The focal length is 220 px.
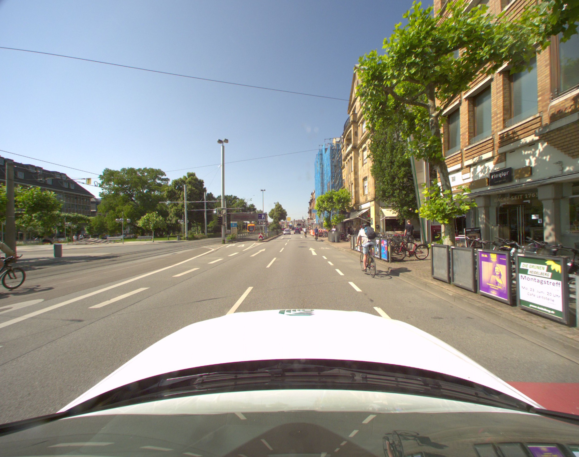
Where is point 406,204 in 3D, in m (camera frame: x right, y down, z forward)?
(9.84, -1.93, 18.84)

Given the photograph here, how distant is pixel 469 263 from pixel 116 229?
219 feet

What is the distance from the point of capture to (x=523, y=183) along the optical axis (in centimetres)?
759

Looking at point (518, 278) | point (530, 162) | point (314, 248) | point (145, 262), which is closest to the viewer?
point (518, 278)

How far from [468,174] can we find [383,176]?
30.1 feet

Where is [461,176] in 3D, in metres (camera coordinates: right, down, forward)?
(8.43, -2.54, 10.90)

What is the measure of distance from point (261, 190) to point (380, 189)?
151 ft

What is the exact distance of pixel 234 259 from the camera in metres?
11.9

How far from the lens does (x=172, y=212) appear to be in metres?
47.4

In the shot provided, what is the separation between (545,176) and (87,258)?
25.4 metres

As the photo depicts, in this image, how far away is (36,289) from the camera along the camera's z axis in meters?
6.94

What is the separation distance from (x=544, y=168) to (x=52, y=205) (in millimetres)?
26754

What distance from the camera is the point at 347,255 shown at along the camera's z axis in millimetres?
12586

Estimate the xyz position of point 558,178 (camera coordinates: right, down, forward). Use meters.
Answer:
(8.10, -1.47, 6.63)

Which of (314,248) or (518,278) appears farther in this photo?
(314,248)

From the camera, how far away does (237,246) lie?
21142 millimetres

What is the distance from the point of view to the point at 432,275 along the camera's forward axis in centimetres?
609

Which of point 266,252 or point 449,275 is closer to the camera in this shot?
point 449,275

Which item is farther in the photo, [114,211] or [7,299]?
[114,211]

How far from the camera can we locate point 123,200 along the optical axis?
54.4 metres

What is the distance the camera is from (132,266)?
37.1ft

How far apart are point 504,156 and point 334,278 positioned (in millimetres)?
8545

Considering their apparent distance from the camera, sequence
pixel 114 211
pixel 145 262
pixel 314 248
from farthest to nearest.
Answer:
pixel 114 211 > pixel 314 248 > pixel 145 262
